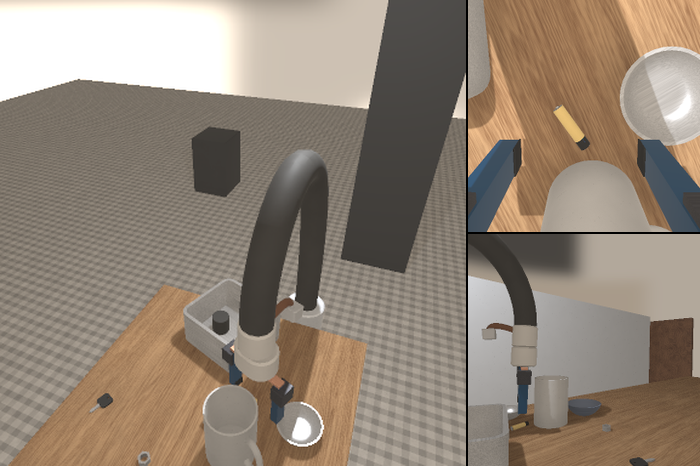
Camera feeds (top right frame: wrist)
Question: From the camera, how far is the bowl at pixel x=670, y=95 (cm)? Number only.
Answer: 20.5

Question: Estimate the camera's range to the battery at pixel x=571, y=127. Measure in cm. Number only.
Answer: 20.5

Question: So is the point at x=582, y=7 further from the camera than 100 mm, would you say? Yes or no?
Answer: Yes.

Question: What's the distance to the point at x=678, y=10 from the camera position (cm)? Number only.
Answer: 18.8

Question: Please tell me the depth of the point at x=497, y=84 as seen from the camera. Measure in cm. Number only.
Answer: 20.3

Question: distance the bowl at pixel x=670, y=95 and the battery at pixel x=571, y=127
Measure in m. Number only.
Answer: 0.092

